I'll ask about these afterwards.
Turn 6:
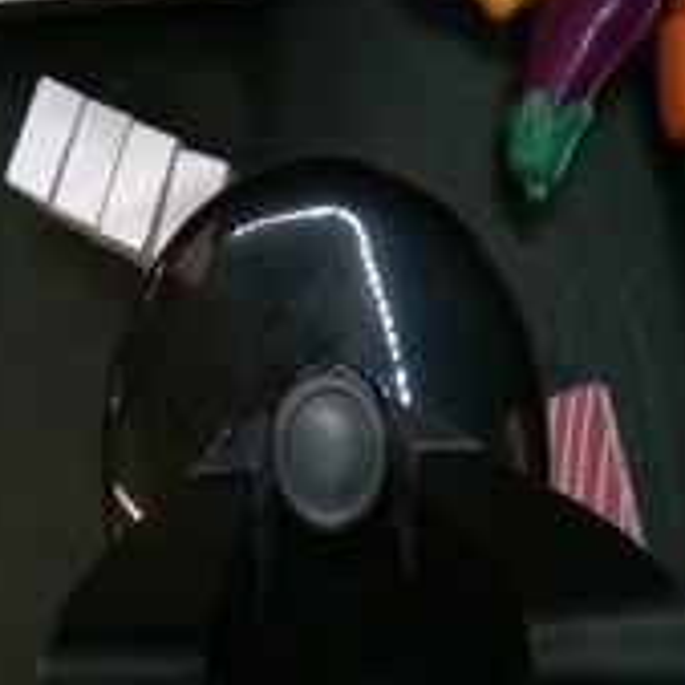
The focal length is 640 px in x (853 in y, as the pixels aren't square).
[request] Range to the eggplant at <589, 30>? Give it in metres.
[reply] 0.254 m
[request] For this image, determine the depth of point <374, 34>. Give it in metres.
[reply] 0.289 m
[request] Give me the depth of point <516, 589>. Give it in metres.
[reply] 0.078 m
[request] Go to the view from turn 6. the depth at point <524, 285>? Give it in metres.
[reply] 0.268 m
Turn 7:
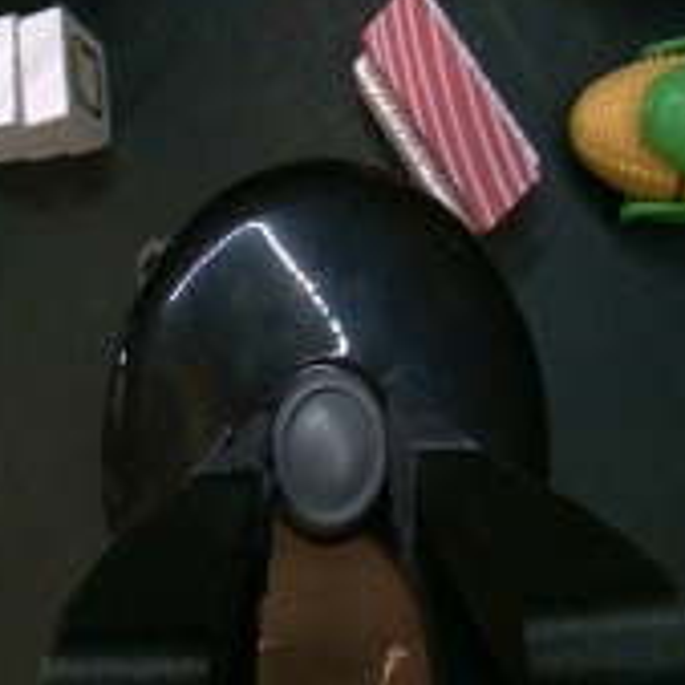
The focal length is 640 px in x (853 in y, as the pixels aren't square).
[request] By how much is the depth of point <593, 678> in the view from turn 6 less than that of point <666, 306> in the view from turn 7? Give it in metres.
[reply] 0.171 m
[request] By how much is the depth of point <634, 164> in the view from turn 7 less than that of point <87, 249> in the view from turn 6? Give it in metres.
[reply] 0.048 m
